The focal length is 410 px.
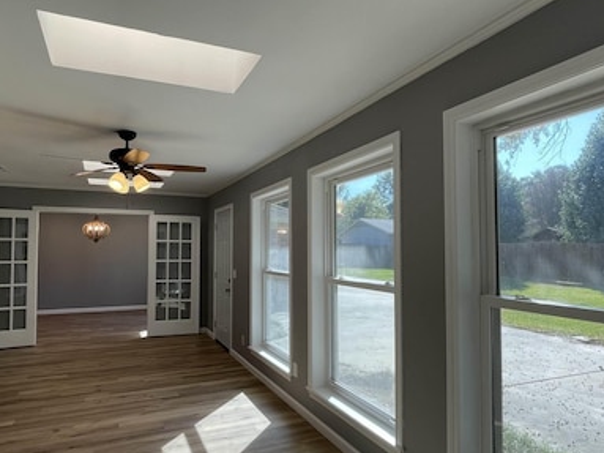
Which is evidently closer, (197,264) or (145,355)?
(145,355)

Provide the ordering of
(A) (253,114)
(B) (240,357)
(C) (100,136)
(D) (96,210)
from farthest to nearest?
(D) (96,210)
(B) (240,357)
(C) (100,136)
(A) (253,114)

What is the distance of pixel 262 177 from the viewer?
4.55m

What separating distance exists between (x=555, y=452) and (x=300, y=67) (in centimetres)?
213

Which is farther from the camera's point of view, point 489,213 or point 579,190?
point 489,213

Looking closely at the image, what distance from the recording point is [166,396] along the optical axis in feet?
12.7

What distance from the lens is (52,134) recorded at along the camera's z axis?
3.38 meters

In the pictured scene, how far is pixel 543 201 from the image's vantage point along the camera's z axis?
1.78 metres

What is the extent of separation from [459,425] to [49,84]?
288cm

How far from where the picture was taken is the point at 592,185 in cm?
161

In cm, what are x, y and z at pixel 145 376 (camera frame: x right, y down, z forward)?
(-178, 171, 450)

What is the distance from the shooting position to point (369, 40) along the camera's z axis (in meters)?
1.93

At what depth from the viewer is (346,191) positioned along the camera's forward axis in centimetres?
324

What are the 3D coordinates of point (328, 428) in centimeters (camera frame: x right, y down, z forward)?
(20, 154, 305)

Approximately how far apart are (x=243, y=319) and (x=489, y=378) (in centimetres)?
361

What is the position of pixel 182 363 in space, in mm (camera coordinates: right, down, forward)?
(-1525, 1742, 5031)

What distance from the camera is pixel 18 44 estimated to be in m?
1.91

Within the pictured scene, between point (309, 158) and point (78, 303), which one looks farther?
point (78, 303)

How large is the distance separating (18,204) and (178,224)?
7.65ft

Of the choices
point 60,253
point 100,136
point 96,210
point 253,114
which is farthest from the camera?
point 60,253

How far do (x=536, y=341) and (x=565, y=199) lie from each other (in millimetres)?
615

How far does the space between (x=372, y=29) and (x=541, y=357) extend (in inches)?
62.9

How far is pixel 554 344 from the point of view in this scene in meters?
1.71
